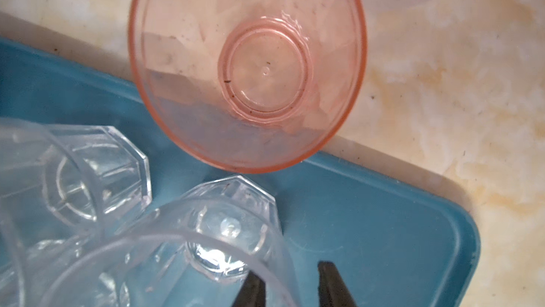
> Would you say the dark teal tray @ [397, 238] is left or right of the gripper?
right
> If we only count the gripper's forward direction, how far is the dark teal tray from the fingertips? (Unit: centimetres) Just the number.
6.5
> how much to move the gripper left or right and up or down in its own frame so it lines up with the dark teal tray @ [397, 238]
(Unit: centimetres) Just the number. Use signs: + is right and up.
(7.3, -4.3)
